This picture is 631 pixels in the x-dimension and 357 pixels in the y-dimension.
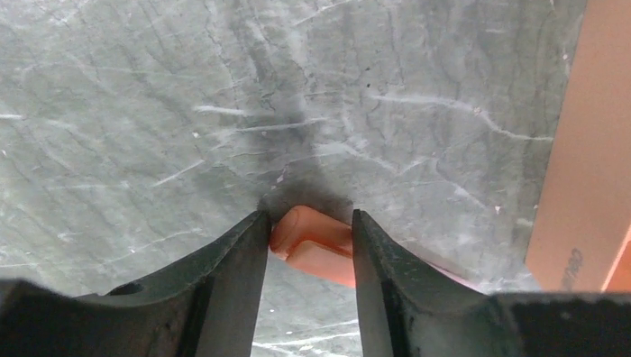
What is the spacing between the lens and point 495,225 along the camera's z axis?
179mm

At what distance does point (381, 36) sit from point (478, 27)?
31mm

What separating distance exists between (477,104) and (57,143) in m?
0.138

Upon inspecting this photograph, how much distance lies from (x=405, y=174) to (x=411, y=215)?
0.076 ft

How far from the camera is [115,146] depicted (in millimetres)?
123

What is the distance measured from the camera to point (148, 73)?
11.1 cm

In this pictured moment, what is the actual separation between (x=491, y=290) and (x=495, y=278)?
0.041 ft

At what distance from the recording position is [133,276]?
160mm

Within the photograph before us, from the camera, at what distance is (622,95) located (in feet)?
0.374

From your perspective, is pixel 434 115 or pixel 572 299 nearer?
pixel 572 299

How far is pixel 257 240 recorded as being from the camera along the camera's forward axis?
12.8 cm

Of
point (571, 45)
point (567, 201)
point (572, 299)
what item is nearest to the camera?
point (572, 299)

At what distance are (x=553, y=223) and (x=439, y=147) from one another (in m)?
0.069

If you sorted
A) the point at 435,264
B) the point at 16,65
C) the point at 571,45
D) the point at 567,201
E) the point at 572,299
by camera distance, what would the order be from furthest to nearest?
1. the point at 435,264
2. the point at 567,201
3. the point at 571,45
4. the point at 16,65
5. the point at 572,299

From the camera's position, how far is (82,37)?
0.102 metres

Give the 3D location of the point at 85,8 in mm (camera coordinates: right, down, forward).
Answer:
(-59, -43, 98)

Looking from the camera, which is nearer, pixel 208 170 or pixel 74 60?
pixel 74 60

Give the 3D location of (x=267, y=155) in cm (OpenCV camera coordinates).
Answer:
(-1.6, -0.8, 13.4)

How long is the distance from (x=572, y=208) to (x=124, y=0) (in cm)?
17.0

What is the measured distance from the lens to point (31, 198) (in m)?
0.130

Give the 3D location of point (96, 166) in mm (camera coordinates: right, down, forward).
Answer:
(-71, -4, 126)

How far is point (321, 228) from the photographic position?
0.148 m

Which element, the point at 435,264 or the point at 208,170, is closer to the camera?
the point at 208,170
